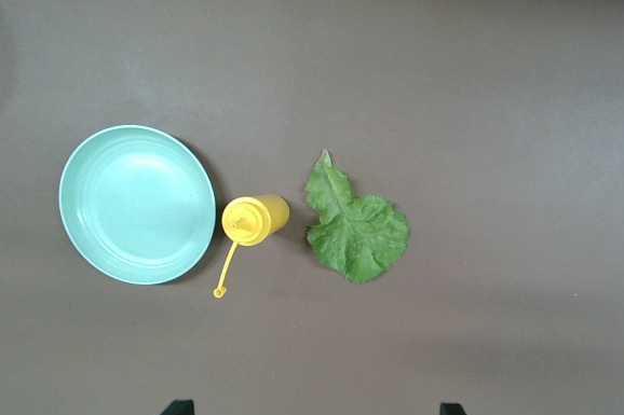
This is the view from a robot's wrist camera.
> Is the mint green plate at x=137, y=205's width under 0.37 m? Write 1 for yes and 0 for no.
1
> depth from camera for the yellow squeeze bottle at x=251, y=218
0.393 m.
